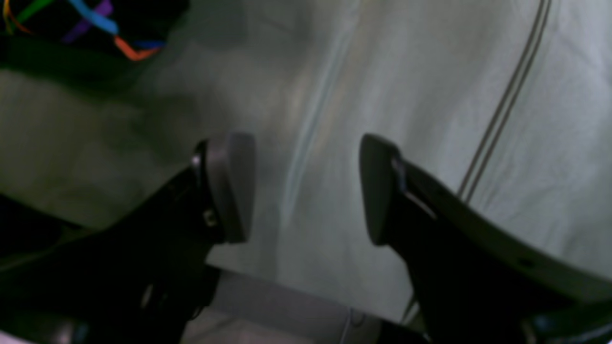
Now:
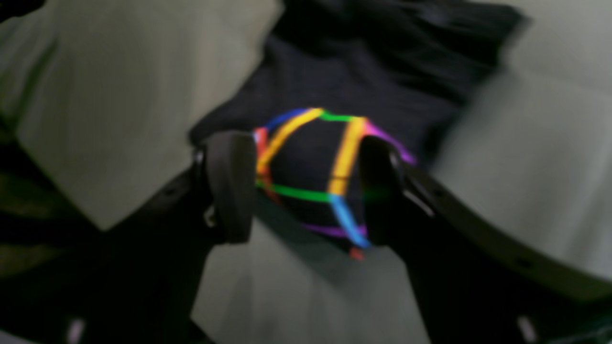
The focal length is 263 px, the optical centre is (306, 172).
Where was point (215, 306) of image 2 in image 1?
[24, 174]
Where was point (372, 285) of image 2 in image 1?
[186, 92]
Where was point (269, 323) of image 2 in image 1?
[90, 167]
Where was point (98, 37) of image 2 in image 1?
out of view
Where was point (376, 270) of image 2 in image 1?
[185, 75]
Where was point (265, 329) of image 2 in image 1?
[88, 175]
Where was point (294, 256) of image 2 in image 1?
[91, 91]
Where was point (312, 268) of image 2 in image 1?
[117, 96]
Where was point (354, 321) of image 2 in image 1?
[178, 134]
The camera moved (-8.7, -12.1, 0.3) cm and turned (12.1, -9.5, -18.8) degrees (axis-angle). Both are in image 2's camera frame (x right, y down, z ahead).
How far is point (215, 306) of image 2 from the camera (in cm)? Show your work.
In image 1: (24, 174)
Lens distortion: small
With the camera's turn undone = (24, 174) rotated by (-12.1, 9.5, 18.8) degrees = (109, 153)
Disparity in y = 153 − 306 = -153 px
Pixels from centre = 153 − 172 = -19 px
Depth = (focal length × move down − pixels from centre × move ahead) / disparity = (263 × (-12.1) − (-19) × 0.3) / (-153) = (-3182.3 − (-5.7)) / (-153) = -3176.6 / (-153) = 20.8 cm
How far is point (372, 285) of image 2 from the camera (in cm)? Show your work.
In image 1: (186, 92)
Lens distortion: small
With the camera's turn undone = (186, 92) rotated by (-12.1, 9.5, 18.8) degrees = (259, 128)
Disparity in y = 128 − 285 = -157 px
Pixels from centre = 128 − 172 = -44 px
Depth = (focal length × move down − pixels from centre × move ahead) / disparity = (263 × (-12.1) − (-44) × 0.3) / (-157) = (-3182.3 − (-13.2)) / (-157) = -3169.1 / (-157) = 20.2 cm
